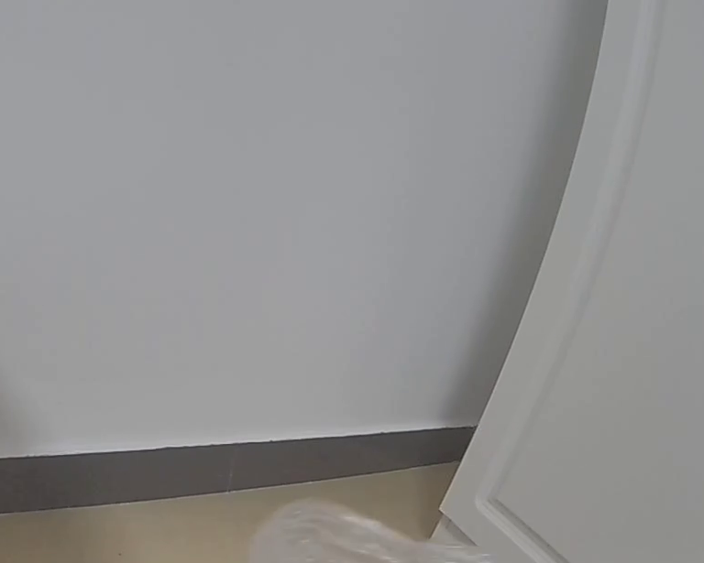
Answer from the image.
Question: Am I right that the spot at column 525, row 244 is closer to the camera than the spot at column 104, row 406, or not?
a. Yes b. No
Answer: b

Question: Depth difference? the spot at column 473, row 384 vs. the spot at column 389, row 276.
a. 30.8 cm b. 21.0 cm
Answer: b

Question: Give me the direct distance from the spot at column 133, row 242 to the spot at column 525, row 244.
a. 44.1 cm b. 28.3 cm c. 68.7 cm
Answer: c

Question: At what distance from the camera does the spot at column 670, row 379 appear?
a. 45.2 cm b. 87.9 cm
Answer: a

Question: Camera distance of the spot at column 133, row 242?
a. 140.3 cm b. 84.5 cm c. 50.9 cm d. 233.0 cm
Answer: c

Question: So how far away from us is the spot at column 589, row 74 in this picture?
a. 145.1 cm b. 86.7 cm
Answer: b

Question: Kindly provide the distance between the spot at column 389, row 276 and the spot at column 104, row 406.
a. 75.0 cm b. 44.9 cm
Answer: b

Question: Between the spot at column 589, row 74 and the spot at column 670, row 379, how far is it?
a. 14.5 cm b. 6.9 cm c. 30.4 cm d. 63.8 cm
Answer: d

